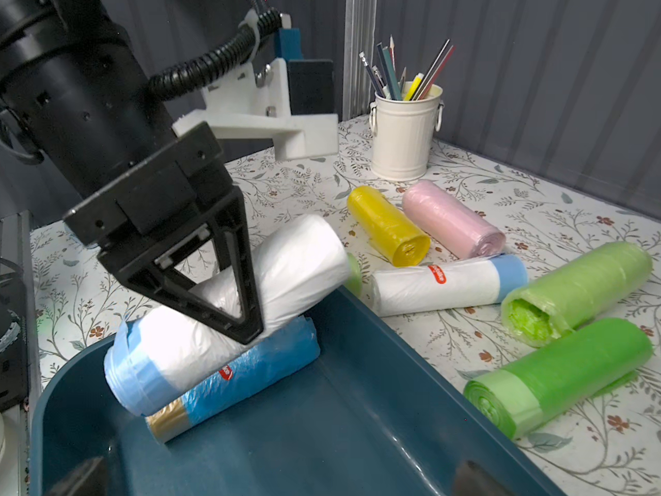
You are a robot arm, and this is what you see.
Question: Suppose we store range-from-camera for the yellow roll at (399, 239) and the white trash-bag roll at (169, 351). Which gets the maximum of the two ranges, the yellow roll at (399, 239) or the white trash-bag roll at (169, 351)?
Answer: the yellow roll

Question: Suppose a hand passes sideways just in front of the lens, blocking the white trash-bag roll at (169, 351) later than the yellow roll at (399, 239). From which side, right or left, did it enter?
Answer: right

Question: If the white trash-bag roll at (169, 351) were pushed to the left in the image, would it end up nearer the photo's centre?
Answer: no

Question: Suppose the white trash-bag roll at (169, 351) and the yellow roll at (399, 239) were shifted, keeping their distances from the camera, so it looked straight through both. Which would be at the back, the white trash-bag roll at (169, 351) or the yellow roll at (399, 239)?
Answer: the yellow roll

